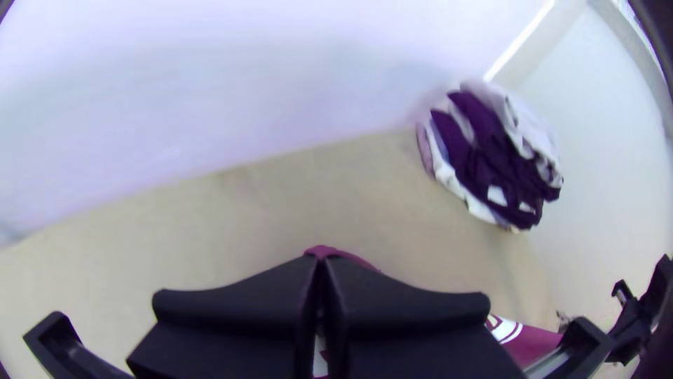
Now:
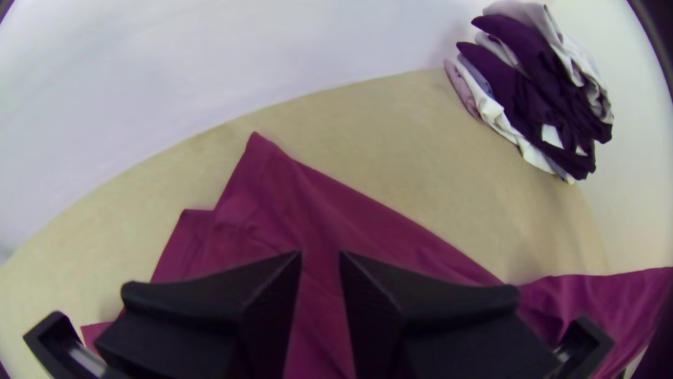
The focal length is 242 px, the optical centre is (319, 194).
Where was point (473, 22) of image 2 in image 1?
[448, 95]
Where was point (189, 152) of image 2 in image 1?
[217, 184]
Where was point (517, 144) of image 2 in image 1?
[465, 200]
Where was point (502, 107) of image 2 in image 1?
[453, 171]
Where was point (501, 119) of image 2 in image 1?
[452, 180]
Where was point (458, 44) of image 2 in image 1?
[432, 110]
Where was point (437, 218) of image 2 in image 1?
[384, 252]
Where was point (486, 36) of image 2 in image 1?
[455, 108]
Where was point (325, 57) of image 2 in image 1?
[320, 113]
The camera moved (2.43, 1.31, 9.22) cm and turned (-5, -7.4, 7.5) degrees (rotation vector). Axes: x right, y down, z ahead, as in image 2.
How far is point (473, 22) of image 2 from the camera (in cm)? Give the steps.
Match in image 1: (448, 95)
Lens distortion: too large to triangulate
Depth by eye ≈ 25.9 cm
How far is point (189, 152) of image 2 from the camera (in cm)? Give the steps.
Match in image 1: (217, 184)
Lens distortion: too large to triangulate
Depth by eye ≈ 18.1 cm
